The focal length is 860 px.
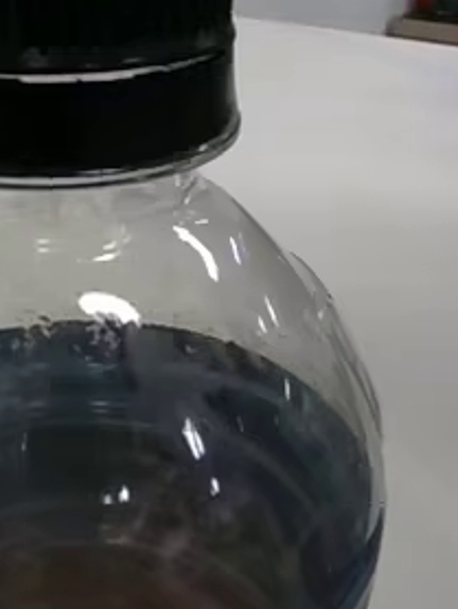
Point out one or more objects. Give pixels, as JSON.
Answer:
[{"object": "bottle", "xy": [73, 472]}]

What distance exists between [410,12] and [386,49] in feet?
2.701

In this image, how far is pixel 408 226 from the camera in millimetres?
458

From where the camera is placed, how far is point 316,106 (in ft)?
2.105

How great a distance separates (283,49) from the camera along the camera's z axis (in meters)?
0.793

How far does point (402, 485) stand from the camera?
10.98 inches

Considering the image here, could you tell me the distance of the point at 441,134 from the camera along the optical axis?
59.4 centimetres

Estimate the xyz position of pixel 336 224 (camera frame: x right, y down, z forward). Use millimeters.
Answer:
(55, -42, 457)

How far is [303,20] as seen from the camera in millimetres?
1207

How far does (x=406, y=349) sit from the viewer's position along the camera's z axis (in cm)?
35.0

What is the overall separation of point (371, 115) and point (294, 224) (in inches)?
8.22

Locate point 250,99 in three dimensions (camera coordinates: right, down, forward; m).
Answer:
(0.016, -0.154, 0.651)

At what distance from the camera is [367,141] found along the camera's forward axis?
1.890ft
